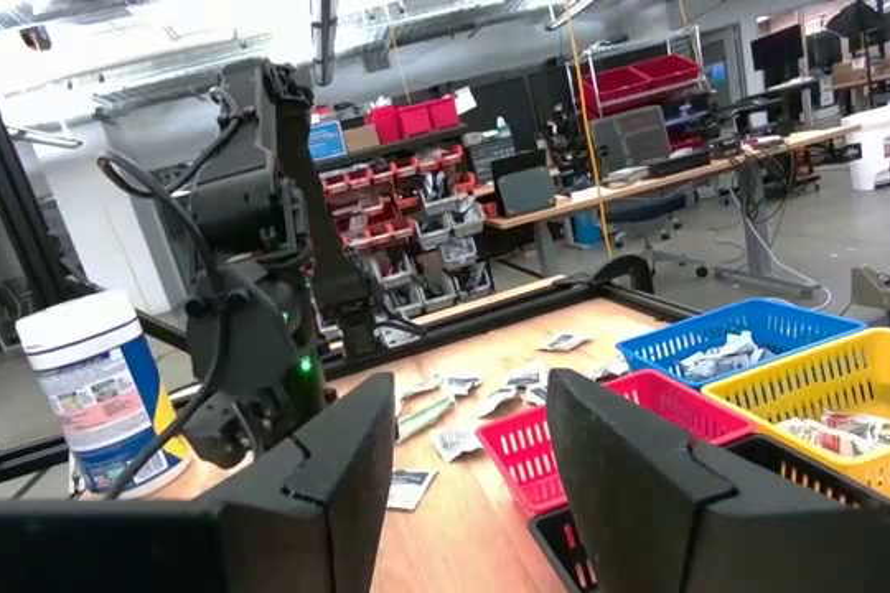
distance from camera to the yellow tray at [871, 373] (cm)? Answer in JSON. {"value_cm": 38.9}
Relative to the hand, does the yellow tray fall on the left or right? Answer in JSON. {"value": "right"}
